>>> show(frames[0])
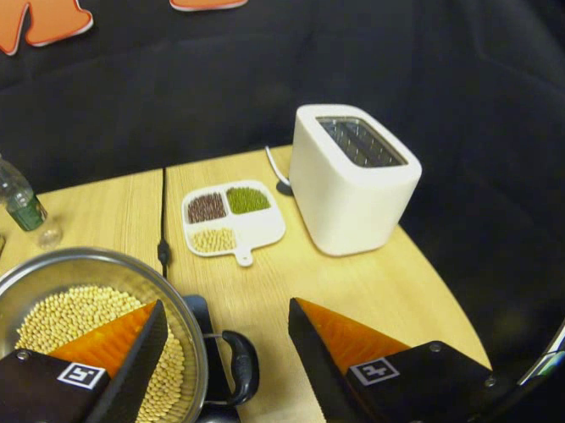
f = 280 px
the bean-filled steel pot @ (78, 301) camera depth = 0.206 m
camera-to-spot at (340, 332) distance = 0.111 m
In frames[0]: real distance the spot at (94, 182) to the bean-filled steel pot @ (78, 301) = 0.445 m
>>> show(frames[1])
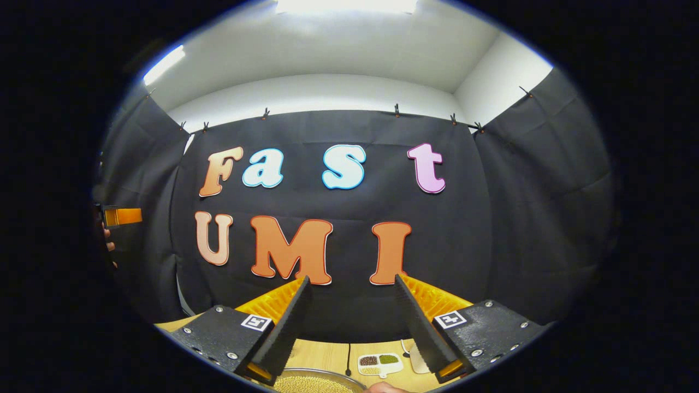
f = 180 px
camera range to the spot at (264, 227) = 0.641 m
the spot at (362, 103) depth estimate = 1.412 m
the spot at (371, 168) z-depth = 0.722 m
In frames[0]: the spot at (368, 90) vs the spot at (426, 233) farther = the spot at (426, 233)
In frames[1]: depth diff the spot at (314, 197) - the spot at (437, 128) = -0.108 m
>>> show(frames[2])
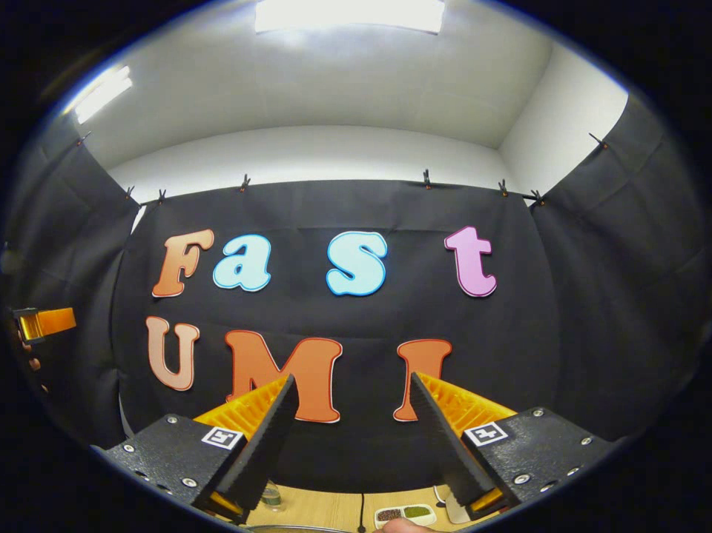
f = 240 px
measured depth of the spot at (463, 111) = 1.304 m
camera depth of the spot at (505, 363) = 0.558 m
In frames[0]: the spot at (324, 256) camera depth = 0.393 m
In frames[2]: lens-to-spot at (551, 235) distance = 0.692 m
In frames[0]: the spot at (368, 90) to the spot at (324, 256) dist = 0.514 m
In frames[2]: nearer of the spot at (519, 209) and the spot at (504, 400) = the spot at (504, 400)
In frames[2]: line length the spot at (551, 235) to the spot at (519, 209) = 0.192 m
